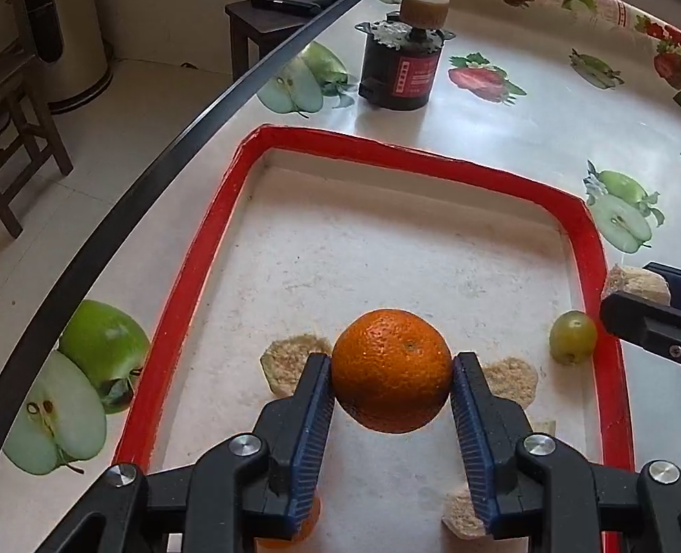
Where along the depth axis is the dimpled round orange at pixel x=392, y=370, counting from the camera?
108 millimetres.

Guess how far the red-rimmed tray at pixel x=412, y=159 is from the lens.
232 millimetres.

distance camera the spot at pixel x=139, y=201
230 millimetres.

How far are the red-rimmed tray at pixel x=412, y=159 and the dimpled round orange at pixel x=392, y=370 from each other?
156 millimetres.

How far into the scene is the spot at pixel x=224, y=228, counting from the camera?
208 millimetres.

i need the depth for the spot at pixel x=57, y=72
1324 millimetres.

Please compare the spot at pixel x=133, y=156 and the spot at pixel x=476, y=322 and say which is nearer to the camera.
The spot at pixel x=476, y=322.

Determine the distance from the spot at pixel x=297, y=76 to the spot at pixel x=133, y=156.
1296 millimetres.

